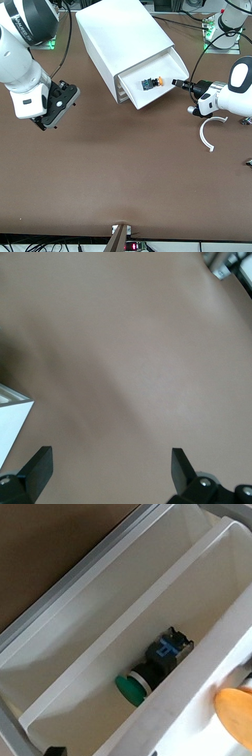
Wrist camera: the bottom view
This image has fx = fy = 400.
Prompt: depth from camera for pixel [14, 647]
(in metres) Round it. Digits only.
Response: 0.36

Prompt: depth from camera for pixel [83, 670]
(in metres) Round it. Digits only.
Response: 0.33

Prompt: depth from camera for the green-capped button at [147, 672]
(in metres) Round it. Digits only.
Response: 0.37

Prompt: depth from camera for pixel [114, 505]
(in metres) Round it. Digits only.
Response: 0.37

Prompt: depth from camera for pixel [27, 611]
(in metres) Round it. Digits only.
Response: 0.37

